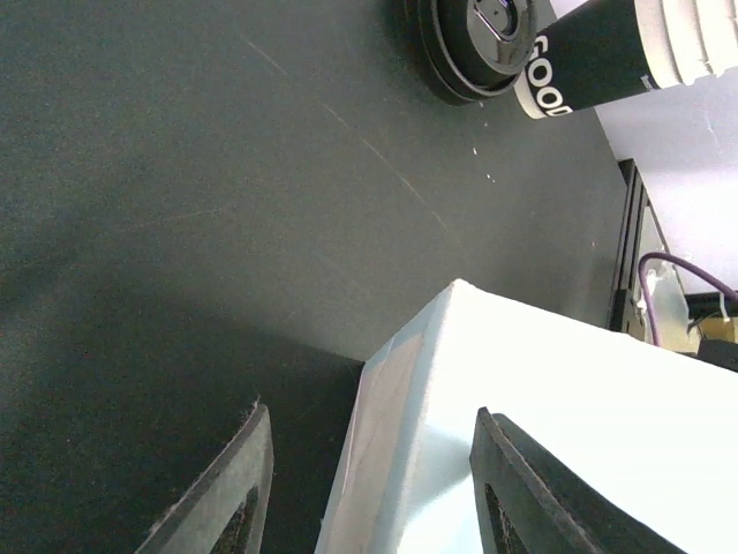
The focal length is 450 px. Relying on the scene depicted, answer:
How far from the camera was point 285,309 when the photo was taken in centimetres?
18.3

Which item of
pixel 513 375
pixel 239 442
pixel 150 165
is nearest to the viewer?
pixel 239 442

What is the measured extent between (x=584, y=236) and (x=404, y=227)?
267 millimetres

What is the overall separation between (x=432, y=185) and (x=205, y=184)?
5.56 inches

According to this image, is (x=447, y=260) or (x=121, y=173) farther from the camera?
(x=447, y=260)

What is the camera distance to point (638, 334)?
1.589 ft

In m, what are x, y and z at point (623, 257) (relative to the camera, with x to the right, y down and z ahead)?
(0.288, -0.026, 0.512)

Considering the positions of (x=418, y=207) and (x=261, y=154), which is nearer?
(x=261, y=154)

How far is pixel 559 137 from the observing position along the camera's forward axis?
417 millimetres

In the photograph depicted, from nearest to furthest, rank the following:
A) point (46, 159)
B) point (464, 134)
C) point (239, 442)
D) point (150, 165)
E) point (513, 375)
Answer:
point (239, 442) < point (513, 375) < point (46, 159) < point (150, 165) < point (464, 134)

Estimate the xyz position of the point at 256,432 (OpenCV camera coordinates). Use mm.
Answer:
(-21, 28, 83)

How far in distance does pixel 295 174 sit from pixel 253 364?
0.266 feet

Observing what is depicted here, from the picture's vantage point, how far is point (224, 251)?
16.7 centimetres

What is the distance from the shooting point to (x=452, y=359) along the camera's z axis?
10.2cm

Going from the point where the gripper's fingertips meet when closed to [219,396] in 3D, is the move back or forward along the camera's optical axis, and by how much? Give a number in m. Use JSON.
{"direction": "forward", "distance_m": 0.064}

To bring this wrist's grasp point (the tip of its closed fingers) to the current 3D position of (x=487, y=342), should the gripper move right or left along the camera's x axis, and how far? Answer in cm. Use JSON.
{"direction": "right", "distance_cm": 2.7}

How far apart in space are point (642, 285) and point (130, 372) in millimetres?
545

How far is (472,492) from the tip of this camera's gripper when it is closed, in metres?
0.025

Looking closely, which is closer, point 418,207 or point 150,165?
point 150,165

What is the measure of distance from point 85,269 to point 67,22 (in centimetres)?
7.7

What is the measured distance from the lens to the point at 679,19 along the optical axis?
0.274m

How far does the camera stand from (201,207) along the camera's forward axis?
0.533 ft

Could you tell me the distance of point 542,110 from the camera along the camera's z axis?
36.2cm

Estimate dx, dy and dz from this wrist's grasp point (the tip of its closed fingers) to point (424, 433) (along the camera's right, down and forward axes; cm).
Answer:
(1.1, -0.1, 0.0)

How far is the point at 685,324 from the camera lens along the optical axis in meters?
0.692

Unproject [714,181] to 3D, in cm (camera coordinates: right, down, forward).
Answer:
(44.4, -12.7, 57.7)

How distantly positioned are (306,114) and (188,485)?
174mm
